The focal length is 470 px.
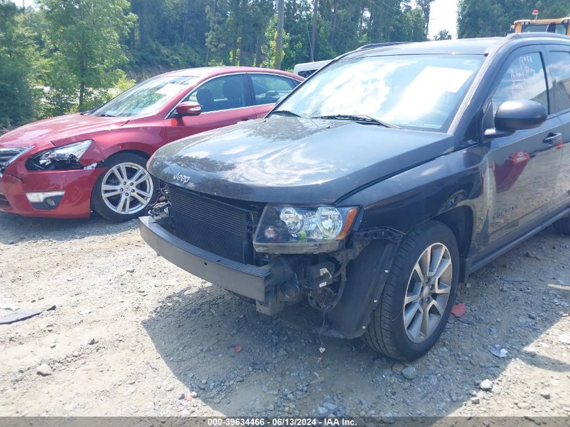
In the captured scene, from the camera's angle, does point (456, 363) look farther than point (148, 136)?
No

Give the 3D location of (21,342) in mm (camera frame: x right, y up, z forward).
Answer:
(-1776, -871, 3182)

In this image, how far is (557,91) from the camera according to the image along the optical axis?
4058mm

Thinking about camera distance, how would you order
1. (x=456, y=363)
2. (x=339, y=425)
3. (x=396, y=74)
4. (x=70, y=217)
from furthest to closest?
(x=70, y=217) > (x=396, y=74) > (x=456, y=363) > (x=339, y=425)

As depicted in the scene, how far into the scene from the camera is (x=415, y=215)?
2.62 meters

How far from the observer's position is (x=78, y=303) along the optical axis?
3.69m

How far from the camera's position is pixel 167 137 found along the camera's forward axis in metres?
5.79

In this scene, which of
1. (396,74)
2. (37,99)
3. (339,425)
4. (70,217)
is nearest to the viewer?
(339,425)

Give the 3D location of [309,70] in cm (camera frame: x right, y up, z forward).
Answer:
(83, 491, 1616)

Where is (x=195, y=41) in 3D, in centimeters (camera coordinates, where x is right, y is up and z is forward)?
(-1501, 2872, 7885)

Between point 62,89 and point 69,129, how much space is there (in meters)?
7.71

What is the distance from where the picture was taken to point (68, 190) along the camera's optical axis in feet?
16.9

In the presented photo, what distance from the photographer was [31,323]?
3.41 metres

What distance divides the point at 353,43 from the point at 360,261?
55500 mm

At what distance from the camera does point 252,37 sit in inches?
1915

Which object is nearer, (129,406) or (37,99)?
(129,406)

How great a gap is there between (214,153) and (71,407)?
165cm

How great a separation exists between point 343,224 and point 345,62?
2363 millimetres

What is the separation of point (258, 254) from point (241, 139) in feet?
3.06

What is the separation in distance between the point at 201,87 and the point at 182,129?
0.68m

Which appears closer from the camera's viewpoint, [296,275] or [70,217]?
[296,275]

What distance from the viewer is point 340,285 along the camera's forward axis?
2.56 m

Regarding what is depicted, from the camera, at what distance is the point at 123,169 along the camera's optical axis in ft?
18.1
